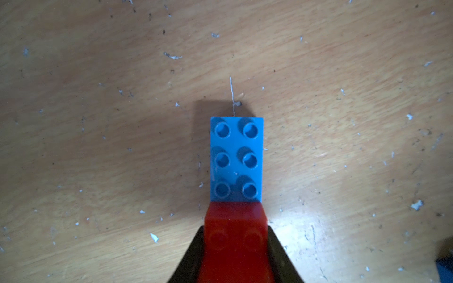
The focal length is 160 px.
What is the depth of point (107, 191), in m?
0.119
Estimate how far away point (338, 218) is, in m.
0.113
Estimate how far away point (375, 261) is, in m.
0.114
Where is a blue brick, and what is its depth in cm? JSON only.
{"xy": [236, 133], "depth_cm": 9.0}
